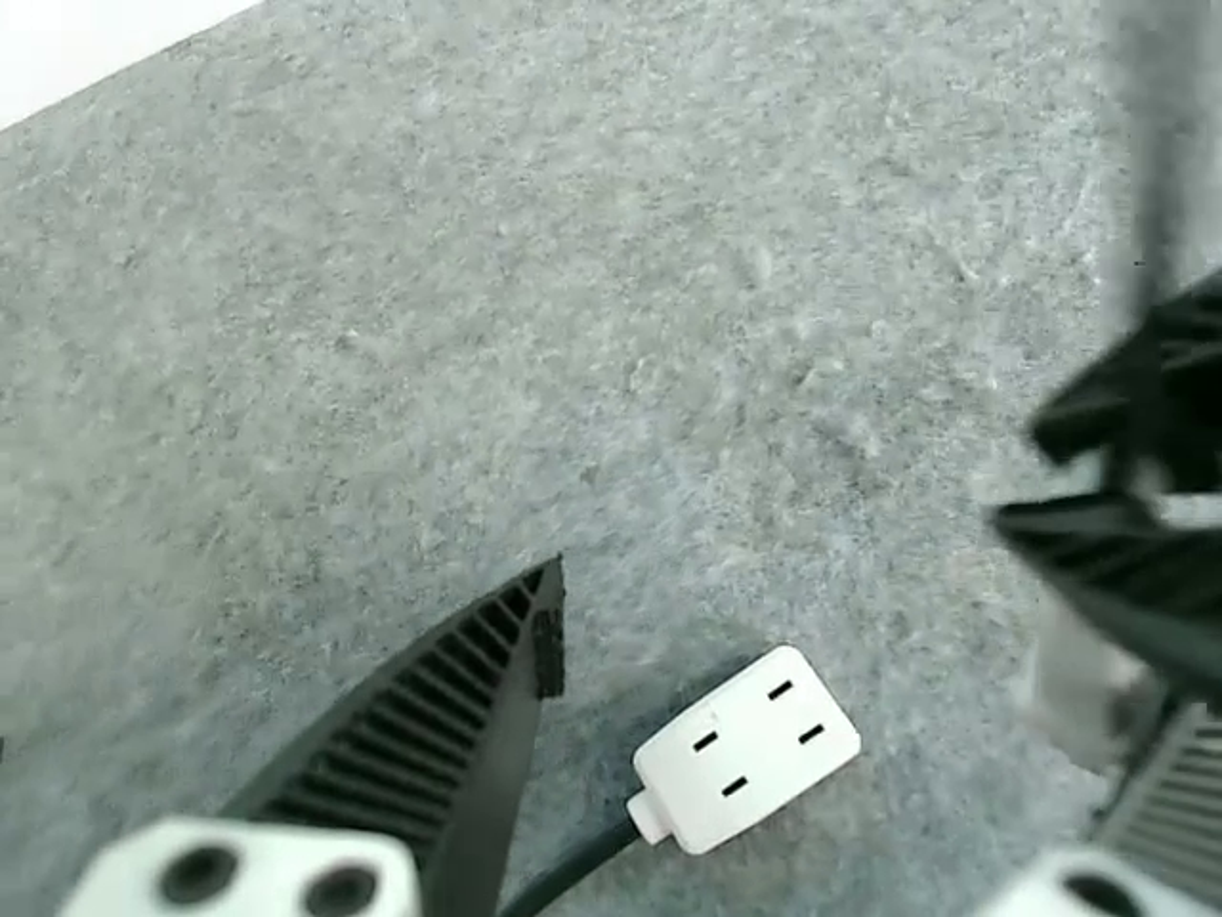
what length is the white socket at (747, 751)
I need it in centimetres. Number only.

5.5

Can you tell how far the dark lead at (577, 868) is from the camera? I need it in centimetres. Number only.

21.3

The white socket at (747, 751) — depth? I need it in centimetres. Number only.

20.1

